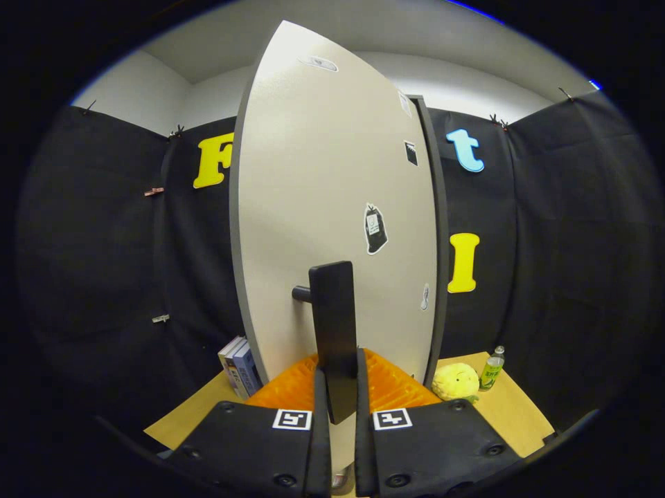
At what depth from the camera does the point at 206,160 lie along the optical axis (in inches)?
35.16

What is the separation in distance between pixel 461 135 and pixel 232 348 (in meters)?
1.389

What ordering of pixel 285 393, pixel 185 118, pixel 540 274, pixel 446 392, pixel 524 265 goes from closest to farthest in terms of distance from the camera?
pixel 285 393 < pixel 446 392 < pixel 540 274 < pixel 524 265 < pixel 185 118

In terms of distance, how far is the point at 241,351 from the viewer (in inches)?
22.17

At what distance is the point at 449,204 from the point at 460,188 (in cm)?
11.0

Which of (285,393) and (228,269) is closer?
(285,393)

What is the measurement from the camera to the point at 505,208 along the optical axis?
876 mm

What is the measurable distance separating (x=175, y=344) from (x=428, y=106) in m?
1.915

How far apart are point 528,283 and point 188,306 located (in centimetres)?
168.9

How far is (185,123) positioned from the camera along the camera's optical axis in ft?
3.000

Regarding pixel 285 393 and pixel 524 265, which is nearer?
pixel 285 393

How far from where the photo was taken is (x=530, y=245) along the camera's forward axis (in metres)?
0.790

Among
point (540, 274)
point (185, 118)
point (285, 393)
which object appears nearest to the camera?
point (285, 393)

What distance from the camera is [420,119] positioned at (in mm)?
358

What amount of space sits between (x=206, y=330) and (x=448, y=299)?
3.888 feet

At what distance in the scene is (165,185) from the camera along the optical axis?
903mm

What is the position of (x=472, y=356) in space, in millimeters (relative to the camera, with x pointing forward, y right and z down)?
(735, 599, 529)

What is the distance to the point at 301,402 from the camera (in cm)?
7.9

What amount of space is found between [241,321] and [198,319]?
0.812 ft

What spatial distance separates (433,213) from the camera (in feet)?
1.178

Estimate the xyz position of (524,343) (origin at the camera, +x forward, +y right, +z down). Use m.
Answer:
(0.747, 0.973, 0.546)

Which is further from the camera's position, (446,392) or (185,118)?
(185,118)

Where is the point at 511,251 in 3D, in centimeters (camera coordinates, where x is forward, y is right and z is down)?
(88.9, 90.0, 0.3)
